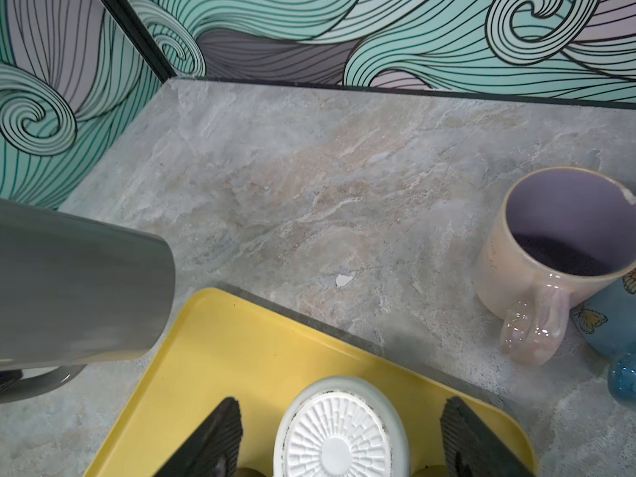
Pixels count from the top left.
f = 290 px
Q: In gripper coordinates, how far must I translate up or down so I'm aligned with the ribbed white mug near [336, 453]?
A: down: 10.7 centimetres
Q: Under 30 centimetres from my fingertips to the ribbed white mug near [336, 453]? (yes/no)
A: yes
